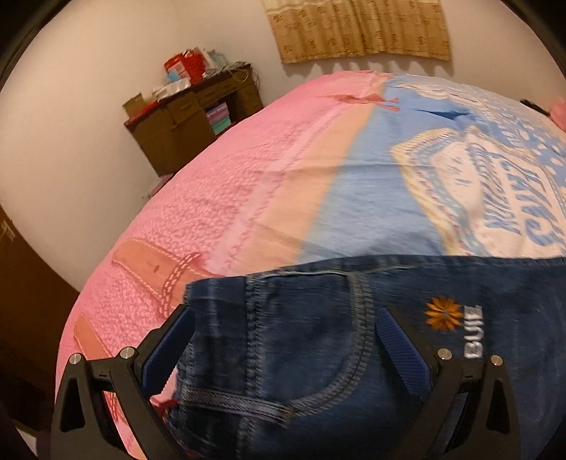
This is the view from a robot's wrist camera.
[request] Tell me whether the bed at pixel (269, 198) is closer to the camera than point (138, 165).
[reply] Yes
[request] Please tell me the depth of the pants at pixel (354, 354) as seen from the camera. Roughly is fine.
[reply] 11 cm
[request] I'd like the distance from the camera to the orange flower at pixel (444, 315). Roughly is fine.
[reply] 10 cm
[request] I need to know if point (195, 367) is closer than 7 cm to the camera.
[reply] No
[request] which one is more distant point (306, 180) or point (204, 85)
[reply] Point (204, 85)
[request] By what amount is point (428, 178) deeper than point (355, 314)? Roughly is fine.
[reply] 6 cm
[request] Taking depth into account, what's the distance between the bed at pixel (269, 198) and the pants at pixel (354, 354)? Roughly is fine.
[reply] 15 cm
[request] Report the depth value at point (218, 265). Roughly is fine.
[reply] 17 cm
